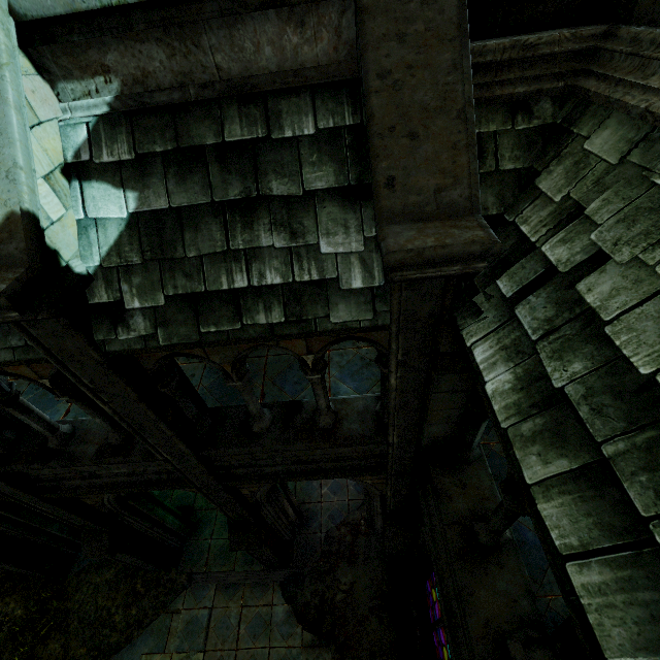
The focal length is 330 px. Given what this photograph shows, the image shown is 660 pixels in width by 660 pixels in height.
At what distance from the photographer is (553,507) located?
1.71 meters

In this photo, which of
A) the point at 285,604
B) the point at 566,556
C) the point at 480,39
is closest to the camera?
the point at 566,556

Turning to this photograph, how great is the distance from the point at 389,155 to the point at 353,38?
1.33 m

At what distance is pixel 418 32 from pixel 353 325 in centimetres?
210

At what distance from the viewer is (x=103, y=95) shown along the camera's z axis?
2.95 metres

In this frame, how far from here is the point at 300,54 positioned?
109 inches

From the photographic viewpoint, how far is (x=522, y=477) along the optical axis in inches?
75.1

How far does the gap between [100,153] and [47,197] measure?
59 centimetres

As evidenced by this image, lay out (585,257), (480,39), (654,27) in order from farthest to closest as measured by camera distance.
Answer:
(480,39)
(654,27)
(585,257)

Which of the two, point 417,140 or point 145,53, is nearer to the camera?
point 417,140

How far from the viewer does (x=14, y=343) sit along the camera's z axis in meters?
3.17

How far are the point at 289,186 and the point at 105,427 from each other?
444 centimetres

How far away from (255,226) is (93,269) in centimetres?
157

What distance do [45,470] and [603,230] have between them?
7845mm

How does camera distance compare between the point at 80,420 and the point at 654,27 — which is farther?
the point at 80,420

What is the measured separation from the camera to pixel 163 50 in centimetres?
274

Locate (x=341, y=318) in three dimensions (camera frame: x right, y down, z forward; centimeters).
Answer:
(11, -11, 296)

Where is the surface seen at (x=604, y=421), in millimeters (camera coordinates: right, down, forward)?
(1389, 461, 1668)

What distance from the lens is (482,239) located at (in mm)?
2004

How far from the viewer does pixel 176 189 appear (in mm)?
2936

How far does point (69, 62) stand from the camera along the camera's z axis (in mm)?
2779

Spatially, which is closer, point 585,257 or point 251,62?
point 585,257

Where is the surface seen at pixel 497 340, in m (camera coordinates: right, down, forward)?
(1.21, 0.08, 2.39)
